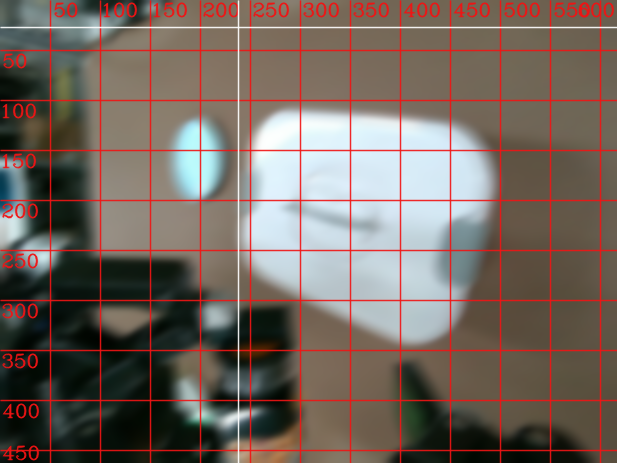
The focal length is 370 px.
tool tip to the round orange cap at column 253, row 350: 8.6 cm
